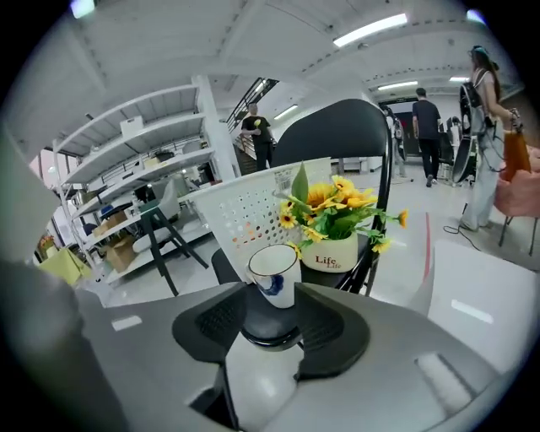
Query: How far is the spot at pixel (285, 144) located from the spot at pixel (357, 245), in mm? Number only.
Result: 438
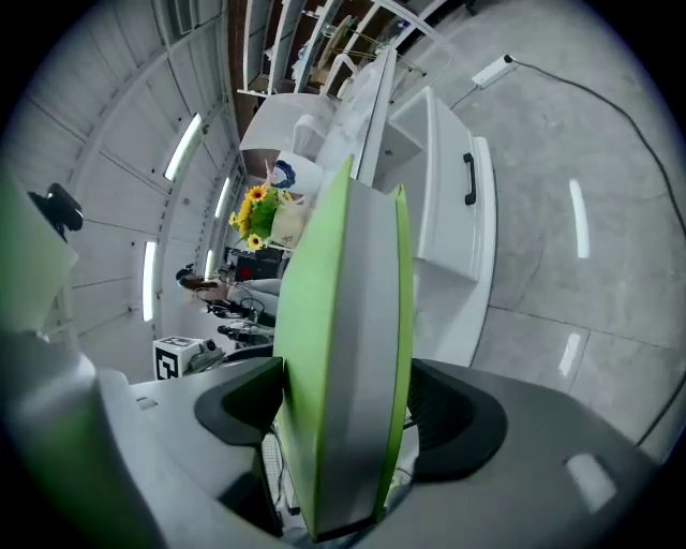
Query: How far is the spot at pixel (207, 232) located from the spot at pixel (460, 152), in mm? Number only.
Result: 5662
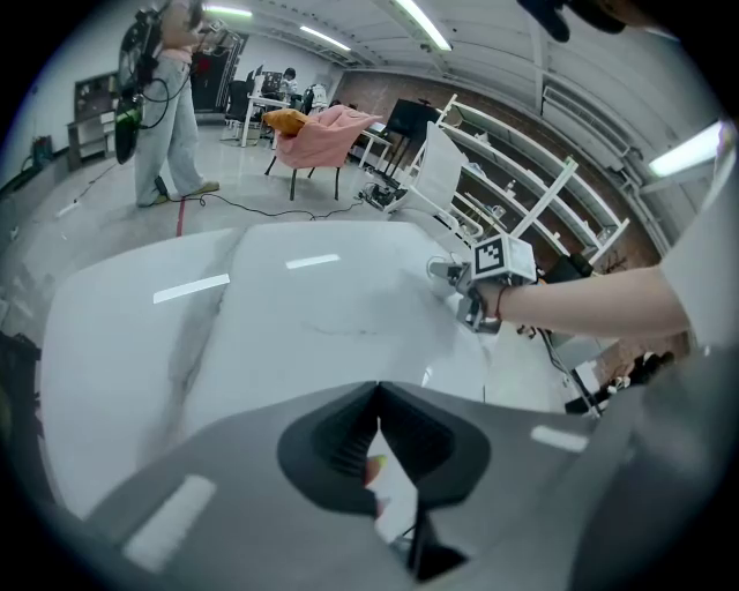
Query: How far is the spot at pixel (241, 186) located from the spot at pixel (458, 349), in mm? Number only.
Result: 1767
